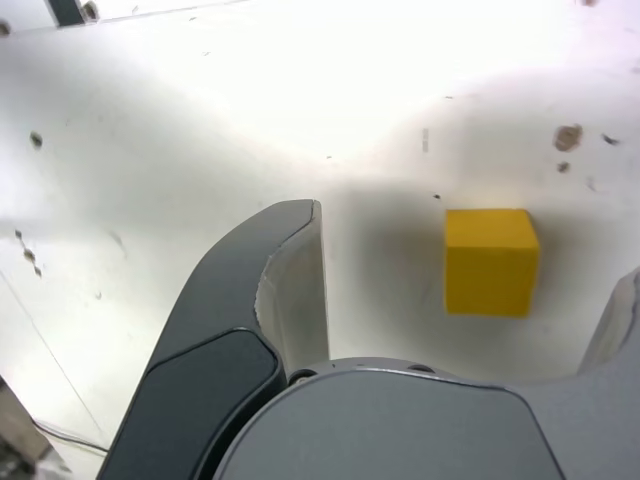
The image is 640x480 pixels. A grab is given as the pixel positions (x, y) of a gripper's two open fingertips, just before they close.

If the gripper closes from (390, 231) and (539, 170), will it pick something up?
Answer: No

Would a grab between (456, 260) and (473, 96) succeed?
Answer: No

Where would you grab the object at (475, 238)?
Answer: [[422, 249], [547, 251]]

